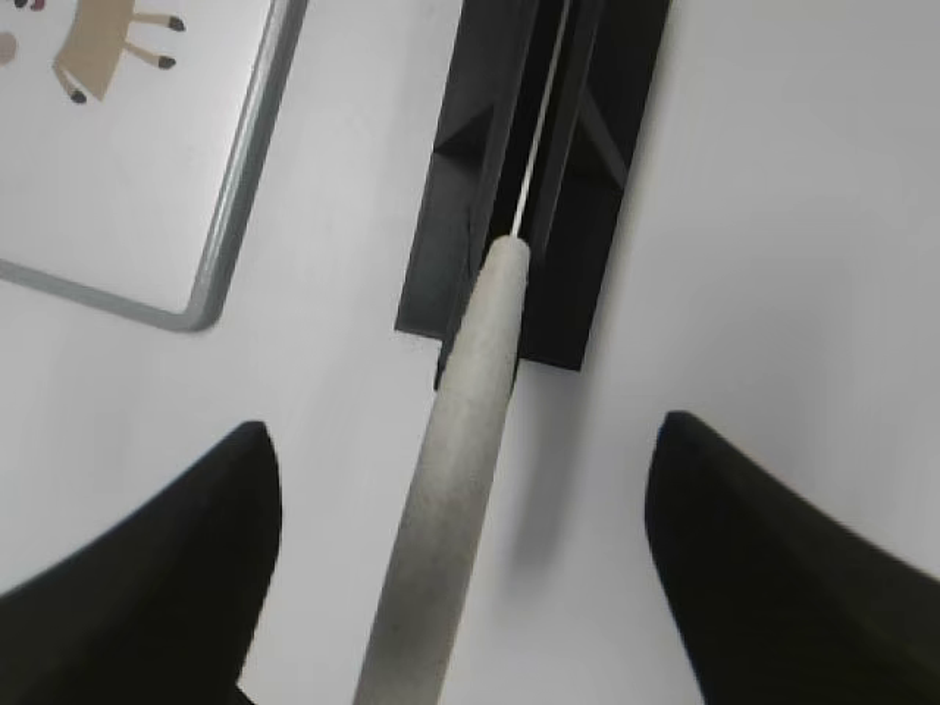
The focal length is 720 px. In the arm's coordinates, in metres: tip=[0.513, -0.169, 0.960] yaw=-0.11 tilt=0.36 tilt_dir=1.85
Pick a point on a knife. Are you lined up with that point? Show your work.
Knife: pixel (450, 514)
Going straight down, the gripper lands at: (486, 427)
Error right in the picture ≈ -0.007 m
Error up in the picture ≈ -0.018 m
Picture right, in the arm's axes = (cos(yaw), sin(yaw)) = (cos(-0.11), sin(-0.11)) = (0.994, -0.110)
Picture up, in the arm's axes = (-sin(yaw), cos(yaw)) = (0.110, 0.994)
Move = error right · picture right + error up · picture up = -0.007 · (0.994, -0.110) + (-0.018) · (0.110, 0.994) = (-0.009, -0.017) m
Target = tip + move = (0.513, -0.169) + (-0.009, -0.017) = (0.504, -0.186) m
Length of the move = √((-0.009)² + (-0.017)²) = 0.019 m
Lined up (within 0.02 m)? 0.019 < 0.02, so yes
